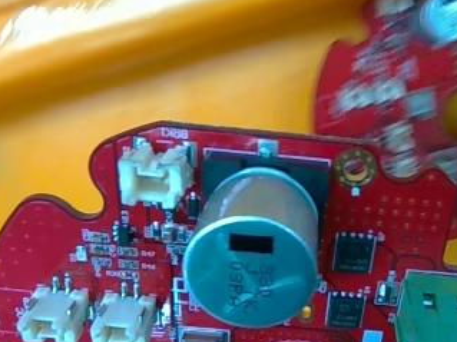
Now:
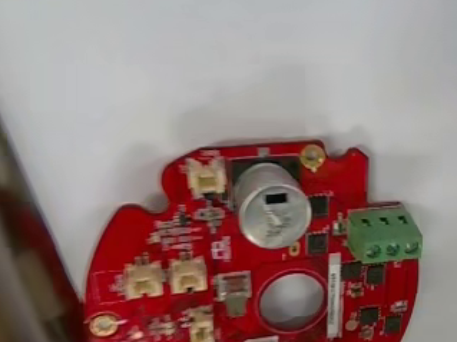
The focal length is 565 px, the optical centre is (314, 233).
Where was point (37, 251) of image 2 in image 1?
out of view
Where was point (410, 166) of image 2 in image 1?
out of view
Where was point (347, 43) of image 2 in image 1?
out of view
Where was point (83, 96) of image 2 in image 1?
out of view
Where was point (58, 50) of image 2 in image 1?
out of view
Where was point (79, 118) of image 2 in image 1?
out of view
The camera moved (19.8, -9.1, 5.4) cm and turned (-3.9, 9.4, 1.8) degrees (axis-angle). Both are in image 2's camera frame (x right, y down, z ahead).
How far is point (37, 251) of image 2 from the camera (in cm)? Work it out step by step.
Match in image 1: out of view, so can't triangulate
Depth by eye: about 14.5 cm
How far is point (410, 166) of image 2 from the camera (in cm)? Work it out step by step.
Match in image 1: out of view, so can't triangulate
Depth by eye: about 14.9 cm
